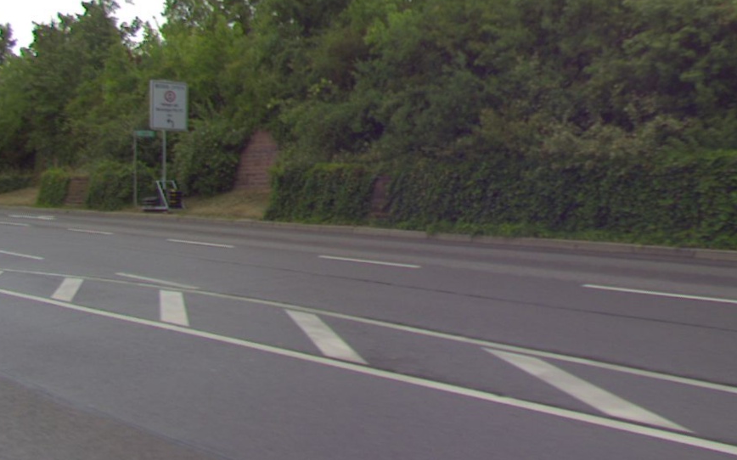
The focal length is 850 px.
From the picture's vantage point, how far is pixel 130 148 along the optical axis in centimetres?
3379

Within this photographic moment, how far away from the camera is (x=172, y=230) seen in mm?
25343

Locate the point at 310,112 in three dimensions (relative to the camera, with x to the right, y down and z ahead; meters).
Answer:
(-1.55, -3.13, 23.61)

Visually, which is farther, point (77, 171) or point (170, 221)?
point (77, 171)

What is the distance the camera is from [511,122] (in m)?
17.6

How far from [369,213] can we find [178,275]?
7398 mm

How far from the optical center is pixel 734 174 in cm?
1279

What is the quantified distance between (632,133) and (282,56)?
1709cm

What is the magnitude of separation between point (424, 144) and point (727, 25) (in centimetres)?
824

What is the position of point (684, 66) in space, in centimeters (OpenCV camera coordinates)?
(565, -283, 1439)

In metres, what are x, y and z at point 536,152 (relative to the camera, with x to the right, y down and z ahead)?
(3.28, -1.47, 16.24)

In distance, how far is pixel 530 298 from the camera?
9.87 metres

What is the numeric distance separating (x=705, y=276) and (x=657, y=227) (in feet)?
9.43

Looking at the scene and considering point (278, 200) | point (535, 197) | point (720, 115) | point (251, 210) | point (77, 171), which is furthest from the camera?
point (77, 171)

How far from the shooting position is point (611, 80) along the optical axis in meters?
15.7

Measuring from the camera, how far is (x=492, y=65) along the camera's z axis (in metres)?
18.3

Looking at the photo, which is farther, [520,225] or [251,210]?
[251,210]

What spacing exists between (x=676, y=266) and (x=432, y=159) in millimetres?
8357

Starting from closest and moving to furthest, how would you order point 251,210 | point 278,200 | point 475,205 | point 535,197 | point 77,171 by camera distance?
1. point 535,197
2. point 475,205
3. point 278,200
4. point 251,210
5. point 77,171

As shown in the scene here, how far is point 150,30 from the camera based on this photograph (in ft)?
135

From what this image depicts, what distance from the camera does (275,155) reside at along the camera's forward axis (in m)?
28.7

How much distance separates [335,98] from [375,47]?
403 cm

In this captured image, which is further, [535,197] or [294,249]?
[294,249]
